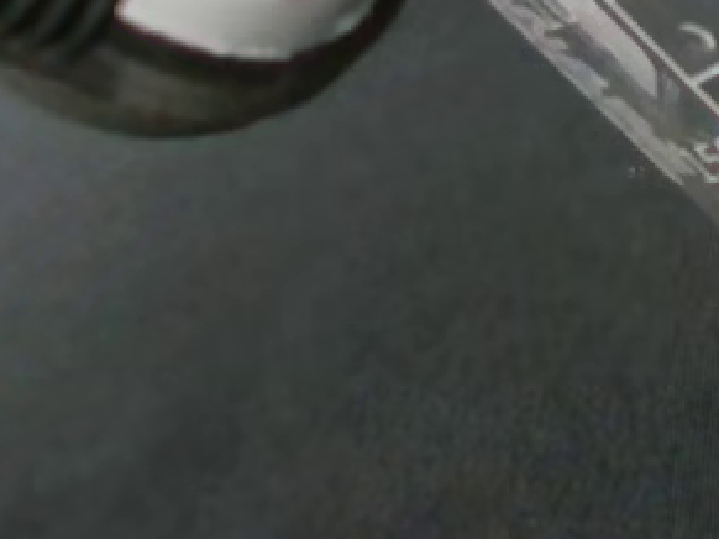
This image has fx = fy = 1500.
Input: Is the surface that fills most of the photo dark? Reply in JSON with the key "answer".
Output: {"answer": "yes"}
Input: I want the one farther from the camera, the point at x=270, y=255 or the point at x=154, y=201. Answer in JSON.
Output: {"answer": "point at x=154, y=201"}
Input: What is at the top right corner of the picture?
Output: It is a clear, see-through object with a straight edge and some pale markings.
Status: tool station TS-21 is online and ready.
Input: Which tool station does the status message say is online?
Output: TS-21
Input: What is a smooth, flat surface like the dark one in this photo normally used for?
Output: It is normally used for resting things on.
